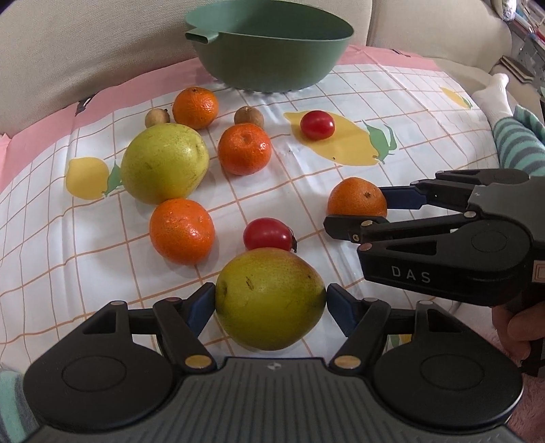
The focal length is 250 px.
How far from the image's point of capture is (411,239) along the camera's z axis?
0.109m

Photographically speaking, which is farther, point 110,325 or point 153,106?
point 153,106

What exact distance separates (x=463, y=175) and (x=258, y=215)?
164 mm

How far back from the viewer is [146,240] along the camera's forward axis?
182 mm

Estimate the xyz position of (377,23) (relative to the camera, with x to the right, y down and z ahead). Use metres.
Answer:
(0.219, -0.432, 0.372)

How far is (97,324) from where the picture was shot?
0.072 meters

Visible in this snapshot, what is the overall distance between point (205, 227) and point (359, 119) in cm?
20.9

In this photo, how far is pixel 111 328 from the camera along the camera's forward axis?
0.077 metres

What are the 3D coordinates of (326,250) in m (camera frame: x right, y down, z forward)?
(0.042, 0.018, 0.196)

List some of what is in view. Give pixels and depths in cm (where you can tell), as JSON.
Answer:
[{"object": "white sock", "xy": [494, 101]}, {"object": "checked cloth", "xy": [307, 170], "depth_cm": 21.8}, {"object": "yellow-green pear", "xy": [269, 273], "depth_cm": 12.5}]

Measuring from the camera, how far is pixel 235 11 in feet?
0.834

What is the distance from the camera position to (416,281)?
0.330 ft

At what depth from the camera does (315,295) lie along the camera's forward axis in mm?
127

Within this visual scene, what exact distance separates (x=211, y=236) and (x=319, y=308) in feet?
0.282

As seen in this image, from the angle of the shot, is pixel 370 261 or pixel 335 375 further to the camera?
pixel 370 261

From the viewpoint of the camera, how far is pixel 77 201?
18.0cm

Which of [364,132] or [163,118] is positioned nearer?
[163,118]

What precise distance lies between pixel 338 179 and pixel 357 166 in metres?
0.029
